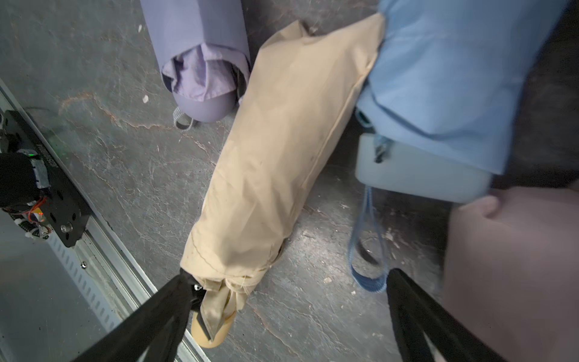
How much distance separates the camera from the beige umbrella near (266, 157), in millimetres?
101
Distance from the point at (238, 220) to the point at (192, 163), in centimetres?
10.7
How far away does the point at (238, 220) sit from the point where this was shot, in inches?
4.2
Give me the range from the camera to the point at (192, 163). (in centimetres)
18.8
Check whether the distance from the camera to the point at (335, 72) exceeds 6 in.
No
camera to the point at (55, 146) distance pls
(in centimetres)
26.8
